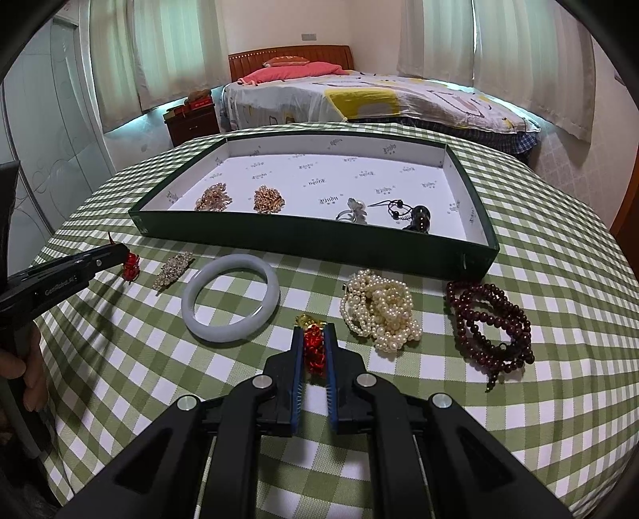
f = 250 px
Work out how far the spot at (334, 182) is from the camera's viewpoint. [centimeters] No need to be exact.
25
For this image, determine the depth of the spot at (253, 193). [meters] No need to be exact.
0.25
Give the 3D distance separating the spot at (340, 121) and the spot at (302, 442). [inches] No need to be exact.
24
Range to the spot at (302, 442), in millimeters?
96
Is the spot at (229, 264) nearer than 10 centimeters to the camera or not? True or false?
false
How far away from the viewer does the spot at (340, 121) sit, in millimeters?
499
